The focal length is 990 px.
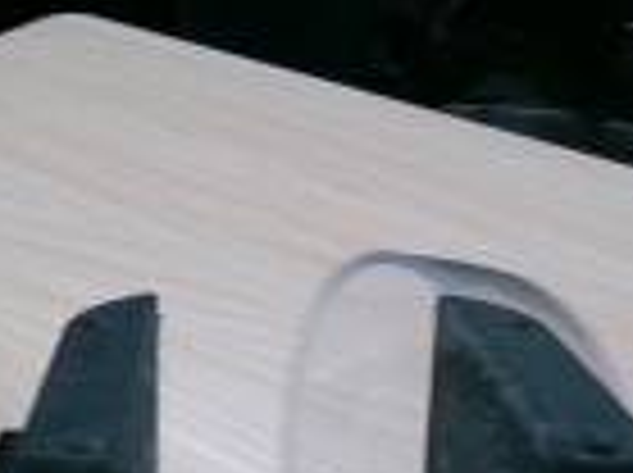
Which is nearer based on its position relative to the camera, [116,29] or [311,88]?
[311,88]

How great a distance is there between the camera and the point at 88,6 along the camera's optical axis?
5.406 feet

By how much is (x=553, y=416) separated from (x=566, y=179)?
1.602ft

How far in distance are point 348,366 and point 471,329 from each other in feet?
0.27

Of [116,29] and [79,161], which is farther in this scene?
[116,29]

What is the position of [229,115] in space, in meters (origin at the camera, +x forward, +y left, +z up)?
(0.609, 0.054, 0.073)

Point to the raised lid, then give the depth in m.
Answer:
[366, 452], 0.185 m

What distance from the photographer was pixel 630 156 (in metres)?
1.97

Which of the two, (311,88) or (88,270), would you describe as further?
(311,88)

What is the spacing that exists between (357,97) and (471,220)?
16.0 cm

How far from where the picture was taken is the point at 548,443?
0.08 m

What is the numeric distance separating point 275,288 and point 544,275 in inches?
4.92

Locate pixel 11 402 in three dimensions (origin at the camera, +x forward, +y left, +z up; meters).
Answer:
(0.380, 0.122, -0.066)

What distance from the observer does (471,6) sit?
2.14 metres

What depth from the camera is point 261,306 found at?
442 mm

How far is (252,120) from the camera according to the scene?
606mm

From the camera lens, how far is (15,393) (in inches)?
15.10

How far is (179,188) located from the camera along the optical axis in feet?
1.74
